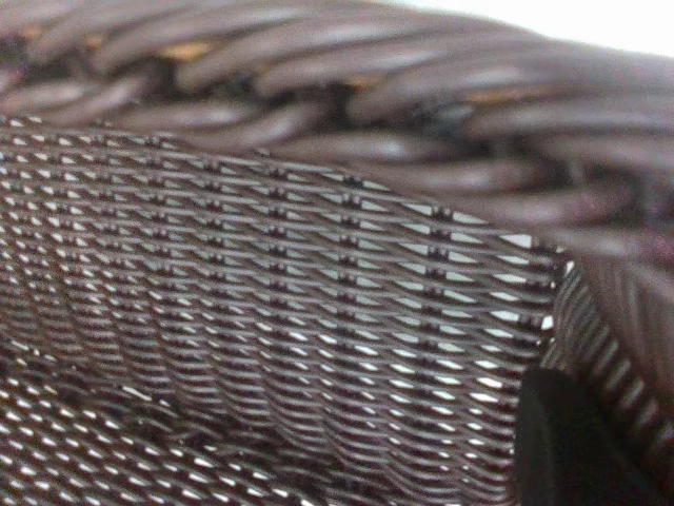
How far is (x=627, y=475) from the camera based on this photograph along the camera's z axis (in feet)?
0.29

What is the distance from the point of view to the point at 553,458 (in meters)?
0.09

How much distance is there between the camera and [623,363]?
0.10 meters

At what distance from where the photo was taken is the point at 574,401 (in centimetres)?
10.9

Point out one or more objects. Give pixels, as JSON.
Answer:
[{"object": "wicker wall", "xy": [317, 296]}]
